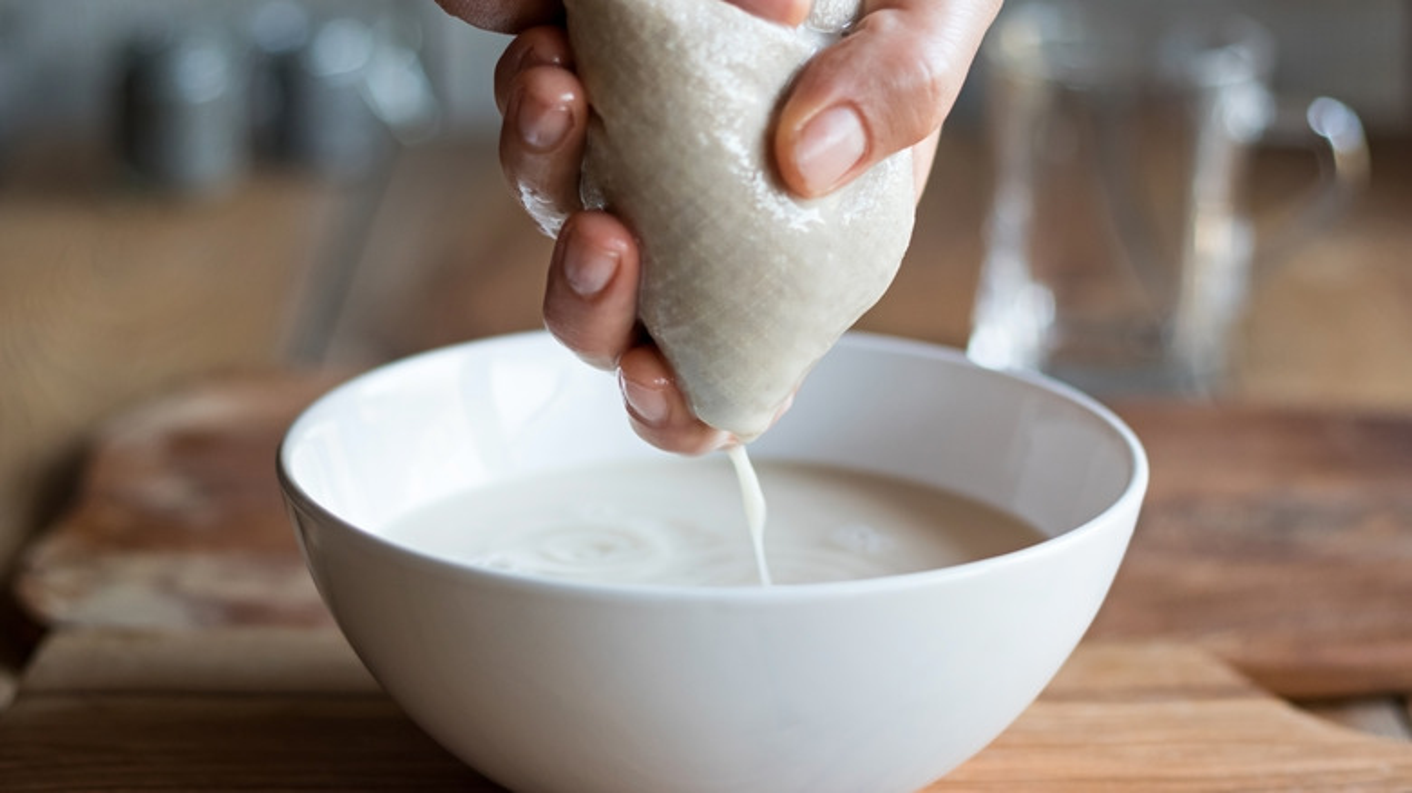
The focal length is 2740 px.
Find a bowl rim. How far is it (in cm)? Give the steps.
Position in the image: (755, 591)
Edges: (292, 504), (1146, 489)
Size in the image = sqrt((1146 - 292)**2 + (504 - 489)**2) = 854 px
Real size ~ 21.0 cm
Depth = focal length * real size / size in the image = 2740 * 21.0 / 854 = 67.4 cm
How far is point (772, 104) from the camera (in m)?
0.69
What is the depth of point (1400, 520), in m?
0.97
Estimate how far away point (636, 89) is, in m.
0.69
